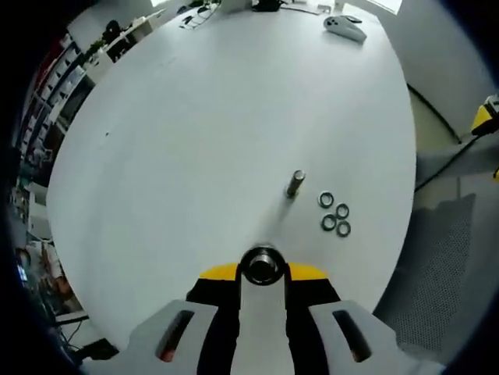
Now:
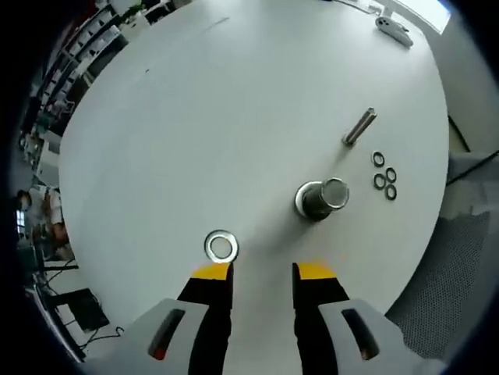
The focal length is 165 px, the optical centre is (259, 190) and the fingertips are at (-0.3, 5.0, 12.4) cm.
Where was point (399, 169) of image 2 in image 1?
[352, 201]
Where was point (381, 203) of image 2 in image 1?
[334, 243]
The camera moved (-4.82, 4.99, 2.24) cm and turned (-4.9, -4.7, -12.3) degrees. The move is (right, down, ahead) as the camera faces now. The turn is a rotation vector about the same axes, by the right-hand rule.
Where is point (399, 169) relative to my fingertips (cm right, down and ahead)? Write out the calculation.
In image 1: (352, 201)
Lens distortion: too large to triangulate
Depth ≈ 14.8 cm
Right of the camera ≈ 17.2 cm
Down from the camera ≈ -2.6 cm
Offset = (right, down, depth) - fingertips = (17.2, -2.6, 14.8) - (-0.3, 5.0, 12.4) = (17.5, -7.6, 2.4) cm
Would the fingertips close on that exact spot? no
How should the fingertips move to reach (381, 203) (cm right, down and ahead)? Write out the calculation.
In image 1: (334, 243)
Lens distortion: too large to triangulate
Depth ≈ 14.6 cm
Right of the camera ≈ 13.5 cm
Down from the camera ≈ 1.4 cm
Offset = (right, down, depth) - fingertips = (13.5, 1.4, 14.6) - (-0.3, 5.0, 12.4) = (13.8, -3.6, 2.2) cm
Would the fingertips close on that exact spot? no
